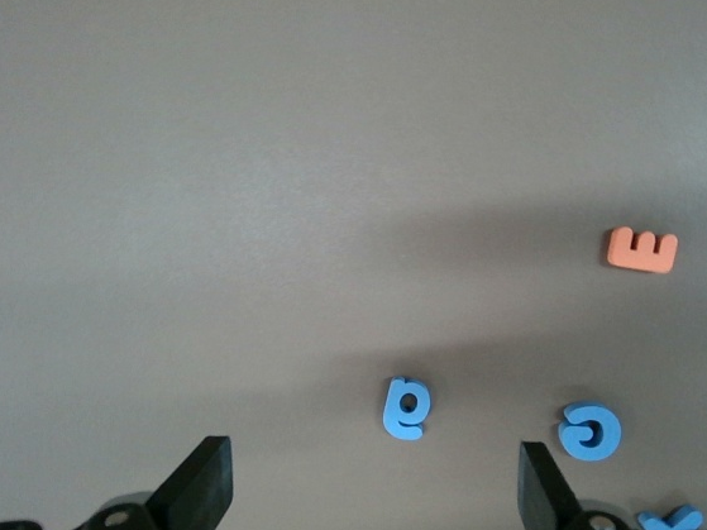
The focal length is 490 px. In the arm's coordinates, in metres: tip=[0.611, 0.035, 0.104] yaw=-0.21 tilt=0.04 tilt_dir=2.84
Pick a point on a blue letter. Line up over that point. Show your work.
Blue letter: pixel (404, 420)
Spot straight below the gripper: (394, 378)
Gap right in the image ≈ 0.004 m
Gap up in the image ≈ -0.024 m
Image right, in the arm's axes = (cos(yaw), sin(yaw)) = (cos(-0.21), sin(-0.21)) = (0.978, -0.208)
Image up, in the arm's axes = (-sin(yaw), cos(yaw)) = (0.208, 0.978)
Move = gap right × image right + gap up × image up = 0.004 × (0.978, -0.208) + (-0.024) × (0.208, 0.978) = (-0.001, -0.024) m
Target = tip + move = (0.611, 0.035) + (-0.001, -0.024) = (0.610, 0.011) m
Length of the move = √((-0.001)² + (-0.024)²) = 0.024 m
Lined up already (within 0.02 m)? 0.024 ≥ 0.02, so no
